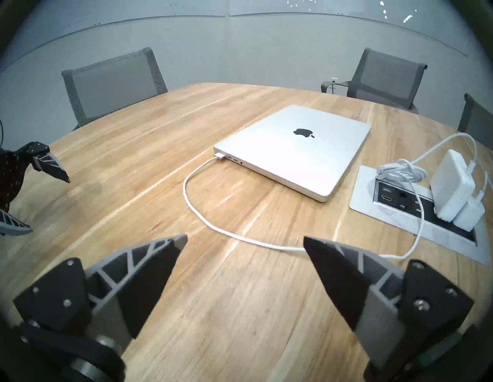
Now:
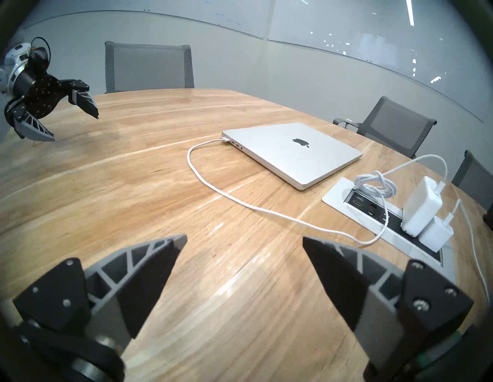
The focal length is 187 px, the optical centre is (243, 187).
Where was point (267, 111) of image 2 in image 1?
[253, 99]
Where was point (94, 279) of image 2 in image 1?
on the gripper
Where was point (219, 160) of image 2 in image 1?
[221, 187]
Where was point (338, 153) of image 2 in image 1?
[346, 134]
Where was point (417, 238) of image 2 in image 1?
[452, 222]
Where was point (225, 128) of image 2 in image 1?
[215, 138]
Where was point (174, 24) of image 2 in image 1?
[129, 28]
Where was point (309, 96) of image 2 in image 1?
[287, 63]
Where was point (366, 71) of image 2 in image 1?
[340, 24]
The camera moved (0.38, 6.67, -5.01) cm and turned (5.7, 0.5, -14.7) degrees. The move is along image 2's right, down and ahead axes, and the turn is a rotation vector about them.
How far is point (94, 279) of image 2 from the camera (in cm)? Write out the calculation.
Match in image 1: it moves with the camera, so can't triangulate
Depth ≈ 5.8 cm
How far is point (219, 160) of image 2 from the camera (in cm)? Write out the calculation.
Match in image 1: (221, 187)
Lens distortion: small
Corrected for the turn = (221, 187) rotated by (-5.7, -0.5, 14.7) degrees = (218, 200)
Disparity in y = 200 − 160 = 40 px
Pixels from centre = 200 − 187 = 13 px
Depth = (focal length × move down − pixels from centre × move ahead) ÷ disparity = (187 × 6.67 − 13 × (-5.01)) ÷ 40 = (1247.29 − (-65.13)) ÷ 40 = 1312.42 ÷ 40 = 32.8 cm
